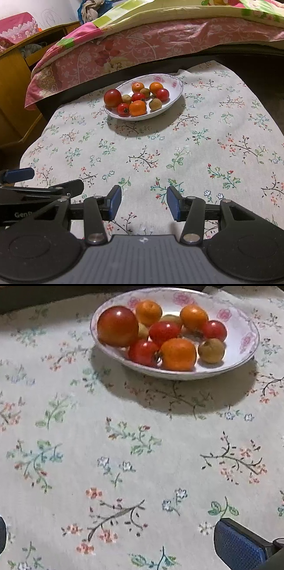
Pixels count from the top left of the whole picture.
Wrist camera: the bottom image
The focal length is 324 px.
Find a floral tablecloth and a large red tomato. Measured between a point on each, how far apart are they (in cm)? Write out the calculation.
Floral tablecloth: at (70, 434), depth ≈ 27.5 cm
Large red tomato: at (117, 326), depth ≈ 29.3 cm
Gap across the image ≈ 11.2 cm
Depth gap = 29.3 − 27.5 = 1.8 cm
Distance = √(gap across the image² + depth gap²) = √(11.2² + 1.8²) = 11.3 cm
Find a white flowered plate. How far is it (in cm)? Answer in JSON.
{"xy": [243, 342], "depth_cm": 31.9}
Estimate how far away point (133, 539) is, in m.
0.213
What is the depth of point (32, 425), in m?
0.284
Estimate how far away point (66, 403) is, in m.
0.301
